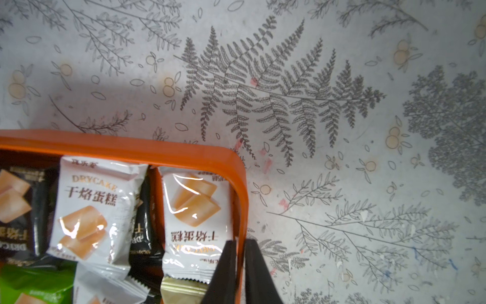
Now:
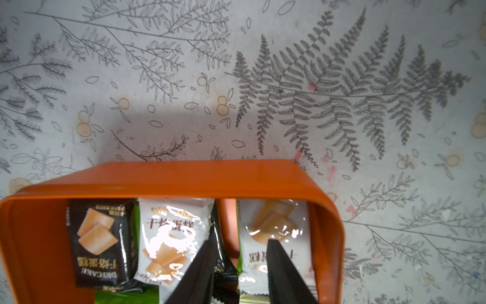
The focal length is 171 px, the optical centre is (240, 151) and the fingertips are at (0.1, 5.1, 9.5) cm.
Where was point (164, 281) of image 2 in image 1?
[78, 256]
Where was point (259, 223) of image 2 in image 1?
[183, 201]
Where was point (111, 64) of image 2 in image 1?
[56, 27]
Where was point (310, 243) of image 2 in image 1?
[233, 227]
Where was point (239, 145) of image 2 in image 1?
[182, 128]
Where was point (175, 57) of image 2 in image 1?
[126, 32]
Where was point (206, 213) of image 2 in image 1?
[132, 188]
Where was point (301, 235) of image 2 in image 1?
[223, 217]
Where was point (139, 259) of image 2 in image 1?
[53, 230]
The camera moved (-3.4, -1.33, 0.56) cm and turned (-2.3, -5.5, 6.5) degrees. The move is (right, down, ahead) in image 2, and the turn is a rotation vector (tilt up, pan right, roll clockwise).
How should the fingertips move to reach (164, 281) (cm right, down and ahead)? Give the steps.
Match in image 1: (78, 256)
Lens distortion: small
Corrected for the turn = (78, 256) rotated by (2.3, 5.5, -6.5) degrees = (121, 254)
Parallax in x = 121 − 164 = -43 px
Pixels from centre = 121 − 240 = -119 px
Depth = (focal length × move right − pixels from centre × move ahead) / parallax = (171 × (-3.4) − (-119) × 0.56) / (-43) = (-581.4 − (-66.64)) / (-43) = -514.76 / (-43) = 12.0 cm
Right of the camera ≈ -5.4 cm
Down from the camera ≈ 8.5 cm
From the fingertips = (right, down, depth) − fingertips = (-5.4, 8.5, 12.0) − (0.1, 5.1, 9.5) = (-5.5, 3.4, 2.5) cm
Would the fingertips close on that exact spot? no
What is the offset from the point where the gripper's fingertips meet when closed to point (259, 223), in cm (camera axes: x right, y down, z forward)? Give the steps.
Match in image 1: (183, 201)
Lens distortion: small
Corrected for the turn = (183, 201) rotated by (2.3, 5.5, -6.5) degrees = (207, 197)
Parallax in x = 207 − 259 = -52 px
Pixels from centre = 207 − 240 = -33 px
Depth = (focal length × move right − pixels from centre × move ahead) / parallax = (171 × (-3.4) − (-33) × 0.56) / (-52) = (-581.4 − (-18.48)) / (-52) = -562.92 / (-52) = 10.8 cm
Right of the camera ≈ 1.2 cm
Down from the camera ≈ 4.2 cm
From the fingertips = (right, down, depth) − fingertips = (1.2, 4.2, 10.8) − (0.1, 5.1, 9.5) = (1.1, -0.9, 1.3) cm
Would the fingertips close on that exact spot? no
